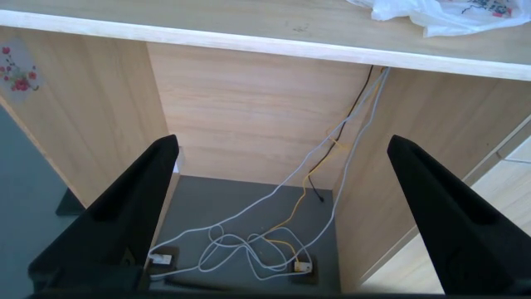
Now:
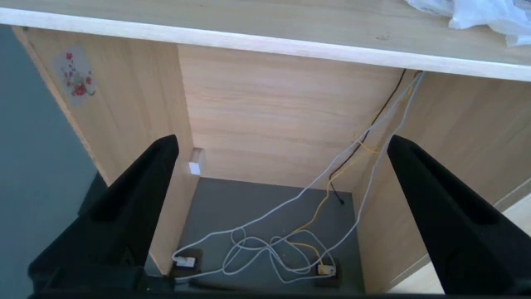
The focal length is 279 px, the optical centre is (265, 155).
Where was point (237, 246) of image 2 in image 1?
[214, 243]
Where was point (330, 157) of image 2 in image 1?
[307, 154]
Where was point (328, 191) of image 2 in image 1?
[304, 188]
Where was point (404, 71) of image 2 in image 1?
[371, 67]
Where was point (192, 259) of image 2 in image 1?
[169, 256]
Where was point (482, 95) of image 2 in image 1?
[437, 89]
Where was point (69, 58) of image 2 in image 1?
[6, 53]
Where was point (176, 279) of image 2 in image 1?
[151, 276]
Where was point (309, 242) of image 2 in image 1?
[285, 239]
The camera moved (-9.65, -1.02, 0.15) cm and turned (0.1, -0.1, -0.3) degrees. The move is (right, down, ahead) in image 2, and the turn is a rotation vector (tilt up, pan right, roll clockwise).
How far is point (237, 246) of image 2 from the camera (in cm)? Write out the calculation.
Same point in image 1: (214, 243)
Lens distortion: small
With the camera's turn undone = (214, 243) rotated by (-0.1, 0.1, 0.3) degrees = (214, 243)
Disparity in x = 214 − 237 = -23 px
Pixels from centre = 214 − 265 = -51 px
Depth = (focal length × move right − pixels from centre × move ahead) ÷ disparity = (279 × (-9.65) − (-51) × 0.15) ÷ (-23) = (-2692.35 − (-7.65)) ÷ (-23) = -2684.7 ÷ (-23) = 116.7 cm
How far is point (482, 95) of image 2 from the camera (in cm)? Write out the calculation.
Same point in image 1: (437, 89)
Lens distortion: small
With the camera's turn undone = (437, 89) rotated by (-0.1, 0.1, 0.3) degrees = (438, 90)
Disparity in x = 438 − 482 = -44 px
Pixels from centre = 438 − 265 = 173 px
Depth = (focal length × move right − pixels from centre × move ahead) ÷ disparity = (279 × (-9.65) − 173 × 0.15) ÷ (-44) = (-2692.35 − 25.95) ÷ (-44) = -2718.3 ÷ (-44) = 61.8 cm
